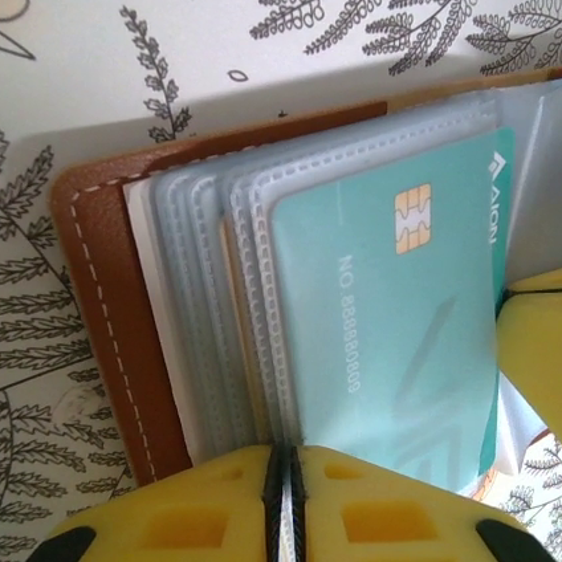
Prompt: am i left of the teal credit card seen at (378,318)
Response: yes

